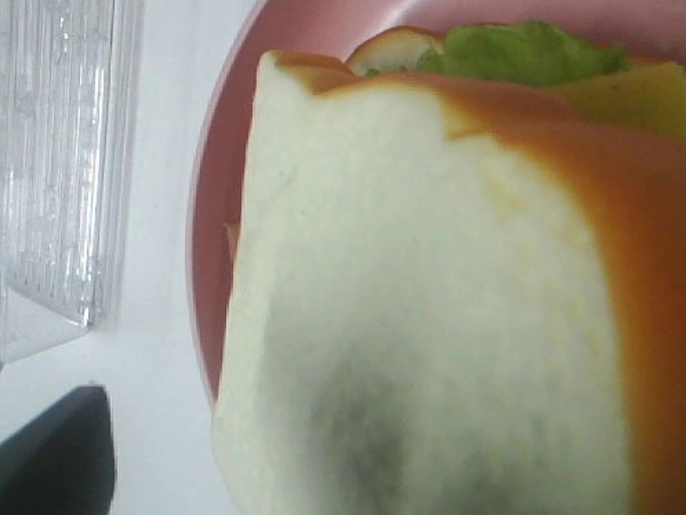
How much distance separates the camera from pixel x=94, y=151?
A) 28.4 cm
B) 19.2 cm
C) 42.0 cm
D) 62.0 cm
A) 28.4 cm
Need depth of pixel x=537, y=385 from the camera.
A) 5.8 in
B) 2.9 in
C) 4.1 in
B) 2.9 in
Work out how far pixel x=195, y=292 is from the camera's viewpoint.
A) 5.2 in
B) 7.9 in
B) 7.9 in
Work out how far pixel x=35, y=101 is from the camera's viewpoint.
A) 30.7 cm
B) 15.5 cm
A) 30.7 cm
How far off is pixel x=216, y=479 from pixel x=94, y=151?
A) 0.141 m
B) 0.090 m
A) 0.141 m
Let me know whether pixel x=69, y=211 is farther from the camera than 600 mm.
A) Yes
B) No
B) No
